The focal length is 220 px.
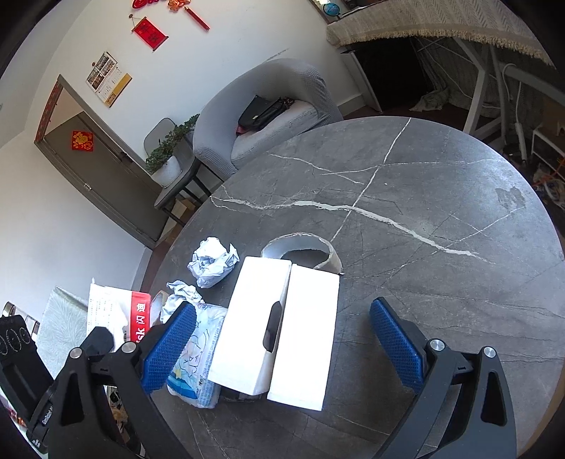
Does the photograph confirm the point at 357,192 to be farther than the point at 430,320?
Yes

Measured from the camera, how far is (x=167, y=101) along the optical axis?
117.8cm

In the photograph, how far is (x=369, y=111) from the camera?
1248mm

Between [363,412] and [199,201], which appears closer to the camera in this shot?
[363,412]

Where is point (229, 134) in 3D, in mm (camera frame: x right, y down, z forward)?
(-315, -618, 1161)

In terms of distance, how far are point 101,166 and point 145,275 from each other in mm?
1400

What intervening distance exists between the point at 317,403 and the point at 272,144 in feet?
3.290

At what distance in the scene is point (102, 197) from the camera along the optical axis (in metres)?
1.712

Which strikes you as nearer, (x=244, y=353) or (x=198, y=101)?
(x=244, y=353)

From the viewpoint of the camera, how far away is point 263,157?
0.337 metres

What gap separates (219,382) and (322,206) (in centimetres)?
15.9

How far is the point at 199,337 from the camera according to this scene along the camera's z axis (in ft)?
0.412

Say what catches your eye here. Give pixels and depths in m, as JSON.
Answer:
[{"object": "crumpled paper ball", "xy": [212, 261], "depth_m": 0.197}, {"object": "blue tissue pack", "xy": [198, 364], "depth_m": 0.114}, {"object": "printed carton", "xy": [120, 314], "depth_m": 0.104}, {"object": "round grey marble table", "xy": [424, 198], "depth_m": 0.132}]

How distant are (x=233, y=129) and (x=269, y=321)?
134.9 cm

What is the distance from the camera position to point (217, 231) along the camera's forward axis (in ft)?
0.914

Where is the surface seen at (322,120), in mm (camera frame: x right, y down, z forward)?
(190, -542, 888)

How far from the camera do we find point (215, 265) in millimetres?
183

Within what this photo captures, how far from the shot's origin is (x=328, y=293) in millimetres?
110
